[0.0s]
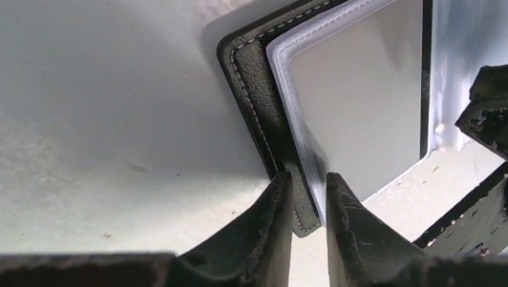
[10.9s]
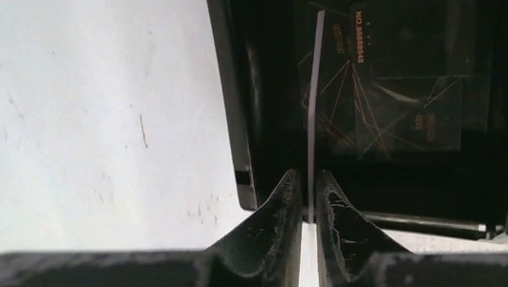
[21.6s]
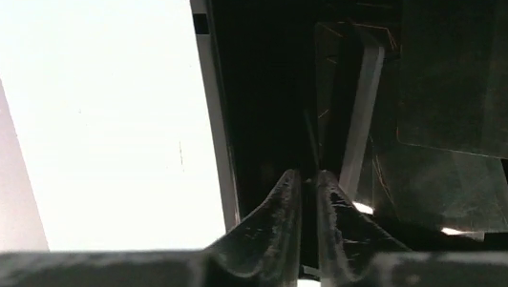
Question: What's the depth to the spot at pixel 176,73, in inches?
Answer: Estimated at 11 inches.

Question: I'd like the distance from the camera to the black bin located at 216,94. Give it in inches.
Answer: 6 inches from the camera.

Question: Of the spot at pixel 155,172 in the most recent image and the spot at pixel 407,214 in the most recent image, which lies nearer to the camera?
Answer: The spot at pixel 407,214 in the most recent image is closer.

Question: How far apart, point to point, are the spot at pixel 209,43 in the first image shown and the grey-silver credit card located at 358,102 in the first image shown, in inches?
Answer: Estimated: 2 inches.

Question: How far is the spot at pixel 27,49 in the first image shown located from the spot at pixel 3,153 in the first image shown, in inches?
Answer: Looks like 1 inch.

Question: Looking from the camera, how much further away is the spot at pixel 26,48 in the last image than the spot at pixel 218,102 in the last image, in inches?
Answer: That's about 9 inches.

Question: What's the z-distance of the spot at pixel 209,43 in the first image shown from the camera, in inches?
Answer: It's roughly 4 inches from the lens.

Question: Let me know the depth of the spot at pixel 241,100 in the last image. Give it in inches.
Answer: Depth: 6 inches.

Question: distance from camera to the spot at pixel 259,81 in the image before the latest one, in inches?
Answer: Approximately 7 inches.

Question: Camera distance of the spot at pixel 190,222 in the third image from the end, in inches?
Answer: Around 6 inches.

